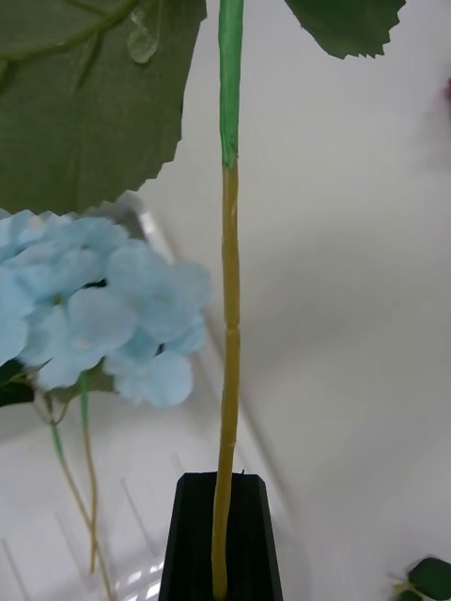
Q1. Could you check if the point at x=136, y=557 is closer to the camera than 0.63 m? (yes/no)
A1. yes

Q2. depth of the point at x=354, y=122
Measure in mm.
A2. 400 mm

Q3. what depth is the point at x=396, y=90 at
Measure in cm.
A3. 40.9 cm

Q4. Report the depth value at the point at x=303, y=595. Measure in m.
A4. 0.343 m

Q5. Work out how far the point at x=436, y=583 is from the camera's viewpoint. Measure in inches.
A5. 13.6 in

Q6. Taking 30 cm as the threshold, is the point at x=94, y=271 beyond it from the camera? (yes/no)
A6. no

